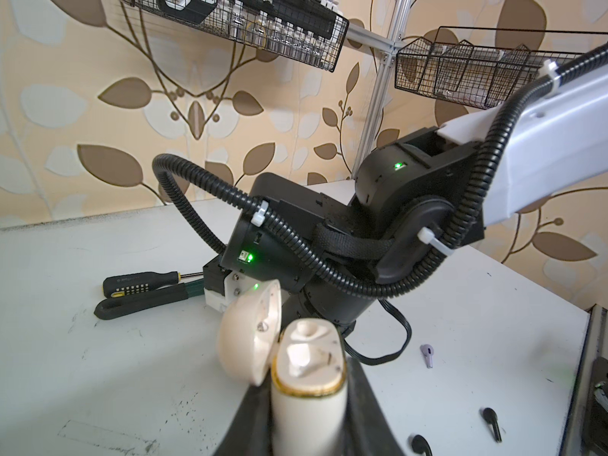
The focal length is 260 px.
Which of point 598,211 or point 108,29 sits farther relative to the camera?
point 598,211

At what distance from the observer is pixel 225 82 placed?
0.568 m

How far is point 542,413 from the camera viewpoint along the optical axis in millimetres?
320

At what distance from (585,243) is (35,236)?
1.073 metres

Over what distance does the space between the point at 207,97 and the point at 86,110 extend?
214 mm

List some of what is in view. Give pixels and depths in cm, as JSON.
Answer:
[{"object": "case", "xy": [308, 368], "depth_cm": 6.8}]

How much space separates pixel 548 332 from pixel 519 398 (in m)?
0.190

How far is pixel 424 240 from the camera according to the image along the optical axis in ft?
0.477

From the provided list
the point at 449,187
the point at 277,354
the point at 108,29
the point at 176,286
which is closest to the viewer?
the point at 277,354

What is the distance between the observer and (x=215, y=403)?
273mm

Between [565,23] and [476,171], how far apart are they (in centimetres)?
69.5

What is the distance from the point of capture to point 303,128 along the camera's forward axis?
0.749 metres

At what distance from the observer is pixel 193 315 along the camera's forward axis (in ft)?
1.172

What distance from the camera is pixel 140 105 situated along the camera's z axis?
1.630 feet

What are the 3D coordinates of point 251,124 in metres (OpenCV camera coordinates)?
(-0.132, -0.246, 0.648)

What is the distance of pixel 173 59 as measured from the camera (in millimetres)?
496

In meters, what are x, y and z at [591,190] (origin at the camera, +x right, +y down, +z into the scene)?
(0.612, -0.074, 0.524)

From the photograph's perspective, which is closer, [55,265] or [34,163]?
[55,265]
